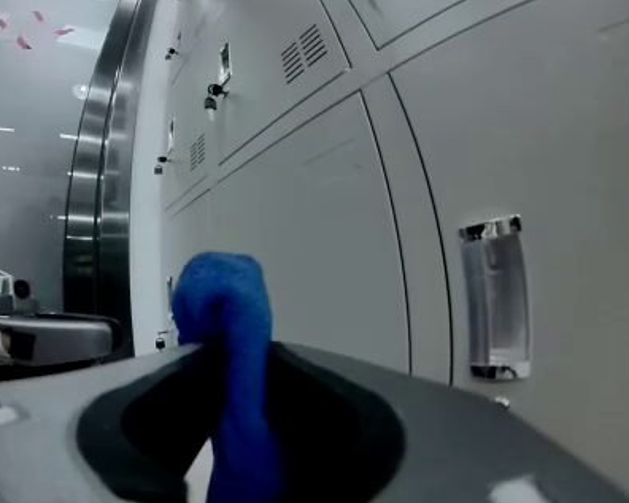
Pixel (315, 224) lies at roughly twenty-five centimetres from the camera.
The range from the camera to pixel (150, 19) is fifty-seven centimetres.
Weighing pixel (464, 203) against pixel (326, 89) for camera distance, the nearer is pixel (464, 203).
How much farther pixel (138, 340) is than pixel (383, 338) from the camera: twenty-seven centimetres.
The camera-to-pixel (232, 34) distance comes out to thirty-five centimetres.
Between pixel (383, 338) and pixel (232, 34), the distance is fifty-seven centimetres.
